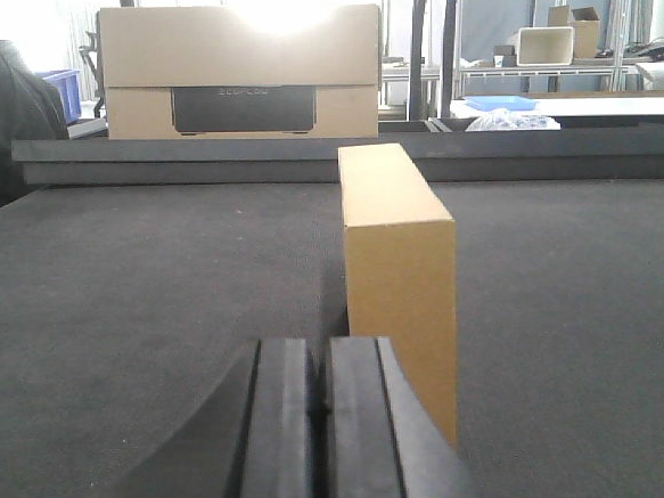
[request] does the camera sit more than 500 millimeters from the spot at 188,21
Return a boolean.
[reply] true
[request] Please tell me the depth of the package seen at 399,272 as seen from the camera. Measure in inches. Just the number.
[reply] 11
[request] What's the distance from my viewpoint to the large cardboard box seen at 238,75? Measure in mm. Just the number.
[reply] 925
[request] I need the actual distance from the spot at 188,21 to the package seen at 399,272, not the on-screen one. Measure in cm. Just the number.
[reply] 77
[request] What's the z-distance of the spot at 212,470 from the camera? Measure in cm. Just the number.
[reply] 8
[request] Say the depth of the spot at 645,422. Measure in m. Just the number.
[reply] 0.36
